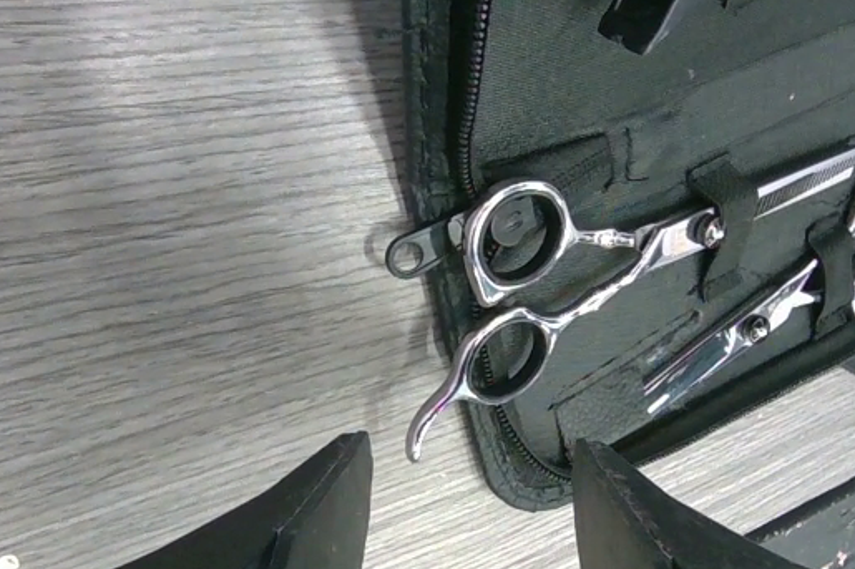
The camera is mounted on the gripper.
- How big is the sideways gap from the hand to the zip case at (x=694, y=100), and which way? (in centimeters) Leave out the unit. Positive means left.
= -5.8
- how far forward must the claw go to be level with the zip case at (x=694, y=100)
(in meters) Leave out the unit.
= 0.086
